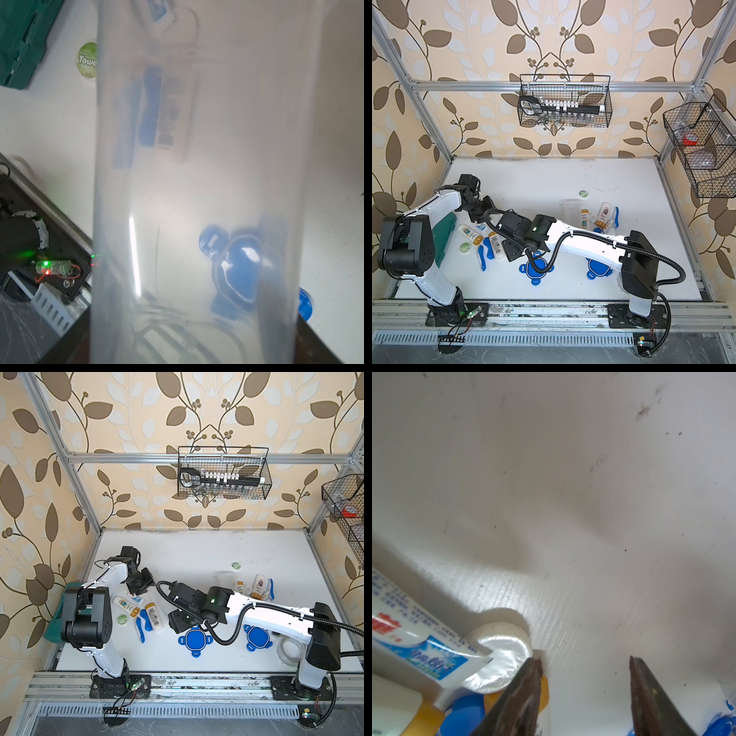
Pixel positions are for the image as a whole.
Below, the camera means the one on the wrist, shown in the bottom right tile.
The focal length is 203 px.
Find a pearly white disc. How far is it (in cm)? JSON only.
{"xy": [500, 655], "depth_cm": 12.6}
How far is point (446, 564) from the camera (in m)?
0.10
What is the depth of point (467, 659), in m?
0.11
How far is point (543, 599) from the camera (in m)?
0.14
